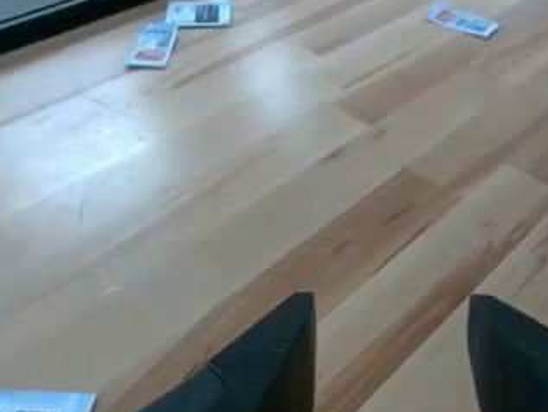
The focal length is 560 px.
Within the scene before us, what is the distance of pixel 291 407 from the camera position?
7.8 centimetres

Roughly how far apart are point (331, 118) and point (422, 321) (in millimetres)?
177

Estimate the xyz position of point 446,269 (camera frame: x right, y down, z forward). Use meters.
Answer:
(0.092, 0.034, 0.289)

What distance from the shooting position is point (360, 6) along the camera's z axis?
1.722 ft

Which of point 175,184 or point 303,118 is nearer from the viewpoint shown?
point 175,184

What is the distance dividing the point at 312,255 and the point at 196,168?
0.339ft

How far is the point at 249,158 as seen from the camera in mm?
366

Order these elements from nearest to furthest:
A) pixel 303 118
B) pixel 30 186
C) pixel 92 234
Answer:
pixel 92 234, pixel 30 186, pixel 303 118

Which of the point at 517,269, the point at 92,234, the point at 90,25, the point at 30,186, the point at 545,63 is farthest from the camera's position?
the point at 90,25

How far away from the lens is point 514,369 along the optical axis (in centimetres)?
7.9

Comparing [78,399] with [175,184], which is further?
[175,184]

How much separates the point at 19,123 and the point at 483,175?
311 millimetres

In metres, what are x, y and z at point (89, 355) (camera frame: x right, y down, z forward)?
(-0.083, 0.069, 0.267)

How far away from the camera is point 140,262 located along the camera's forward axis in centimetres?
30.7

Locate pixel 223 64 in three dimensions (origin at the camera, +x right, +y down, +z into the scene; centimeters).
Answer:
(-3.8, -11.1, 45.5)

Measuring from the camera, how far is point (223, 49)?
471 millimetres

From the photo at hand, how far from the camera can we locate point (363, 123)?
0.387m

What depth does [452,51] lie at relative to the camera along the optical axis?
0.458 meters

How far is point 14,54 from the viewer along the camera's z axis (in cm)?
47.8

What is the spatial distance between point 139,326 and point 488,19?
0.409 meters

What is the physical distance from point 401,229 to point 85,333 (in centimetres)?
17.1

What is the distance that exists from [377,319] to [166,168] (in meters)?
0.169
